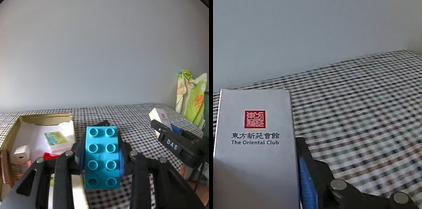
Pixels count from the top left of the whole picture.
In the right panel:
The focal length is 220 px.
Question: Give the depth of the table at 410,126 relative to the camera. Measure in centimeters. Number only.
Answer: 27.7

Question: Give the depth of the surface at 349,11 relative to the camera. Measure in centimeters. Number only.
Answer: 42.7

Question: Give the depth of the surface at 277,189 relative to the camera. Measure in centimeters. Number only.
Answer: 9.0

Question: Give the depth of the surface at 228,168 relative to the camera. Measure in centimeters. Number only.
Answer: 9.0

Question: Give the depth of the surface at 233,3 relative to the camera. Measure in centimeters. Number only.
Answer: 33.9

Question: Give the depth of the surface at 382,188 relative to the camera. Measure in centimeters. Number only.
Answer: 20.1

Question: Need to know if the surface at 362,53 is further from the camera than the surface at 213,49. Write 1 for yes and 0 for no.
Answer: 1

Question: Measure the straight-line distance from the table at 410,126 to the surface at 228,168. Measure in centimeters. Number only.
Answer: 25.2

